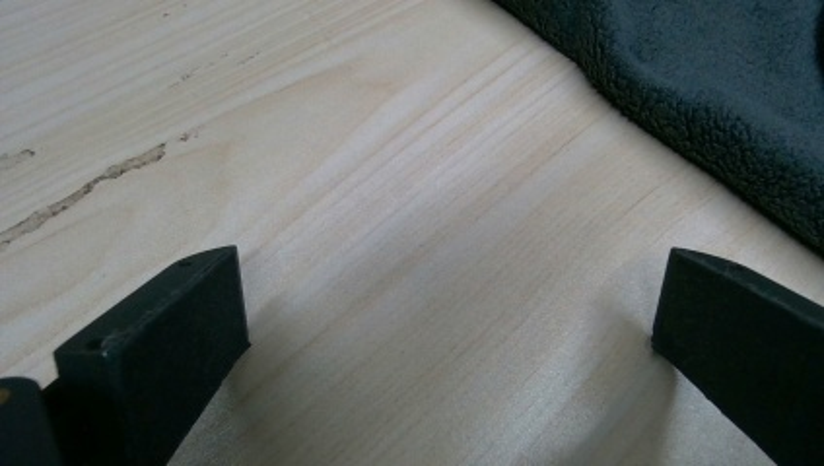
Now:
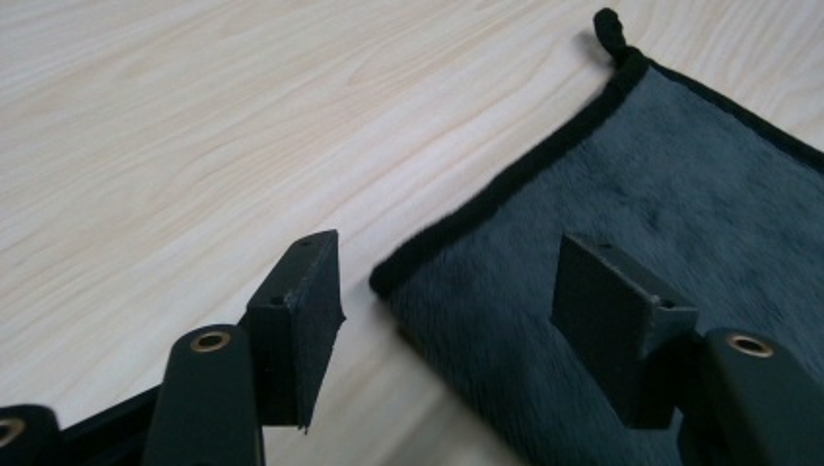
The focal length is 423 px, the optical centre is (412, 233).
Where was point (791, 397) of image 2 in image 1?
on the gripper
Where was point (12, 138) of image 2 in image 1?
out of view
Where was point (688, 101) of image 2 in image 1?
out of view
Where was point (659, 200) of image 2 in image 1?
out of view
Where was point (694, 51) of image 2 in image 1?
out of view
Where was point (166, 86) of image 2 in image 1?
out of view
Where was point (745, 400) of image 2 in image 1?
on the gripper
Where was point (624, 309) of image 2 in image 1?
on the gripper
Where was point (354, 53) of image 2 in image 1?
out of view
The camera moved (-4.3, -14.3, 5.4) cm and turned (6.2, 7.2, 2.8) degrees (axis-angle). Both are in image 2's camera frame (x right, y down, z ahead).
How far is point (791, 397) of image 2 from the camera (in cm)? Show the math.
Match in image 1: it moves with the camera, so can't triangulate
Estimated depth ≈ 5.5 cm
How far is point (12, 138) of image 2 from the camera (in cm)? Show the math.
Match in image 1: out of view, so can't triangulate
Estimated depth ≈ 16.8 cm
